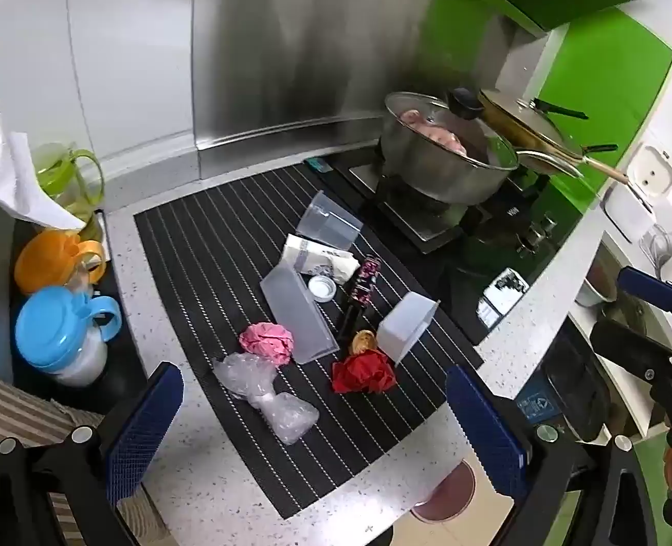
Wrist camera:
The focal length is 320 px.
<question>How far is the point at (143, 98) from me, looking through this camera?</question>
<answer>Close to 31.0 centimetres.</answer>
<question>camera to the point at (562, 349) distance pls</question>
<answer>Estimated at 92.0 centimetres.</answer>
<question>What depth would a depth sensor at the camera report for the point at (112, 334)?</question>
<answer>25.9 centimetres.</answer>
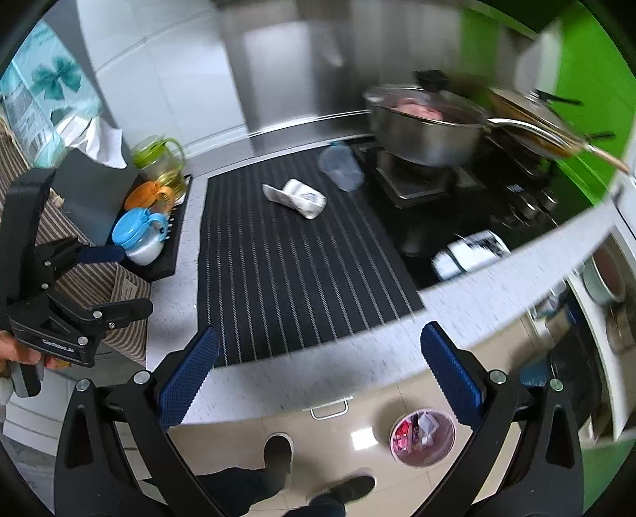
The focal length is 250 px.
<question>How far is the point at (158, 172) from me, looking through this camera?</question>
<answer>Close to 43.4 centimetres.</answer>
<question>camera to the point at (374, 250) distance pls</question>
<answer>Estimated at 35.5 centimetres.</answer>
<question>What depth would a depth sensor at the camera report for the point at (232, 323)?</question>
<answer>31.1 centimetres.</answer>
